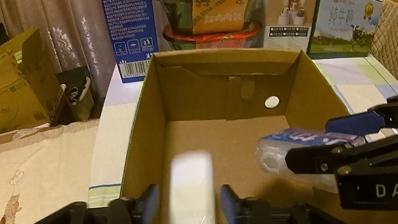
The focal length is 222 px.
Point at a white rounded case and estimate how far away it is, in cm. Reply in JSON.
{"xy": [191, 196], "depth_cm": 26.0}
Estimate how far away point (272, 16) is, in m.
0.398
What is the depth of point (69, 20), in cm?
117.8
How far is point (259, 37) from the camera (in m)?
0.453
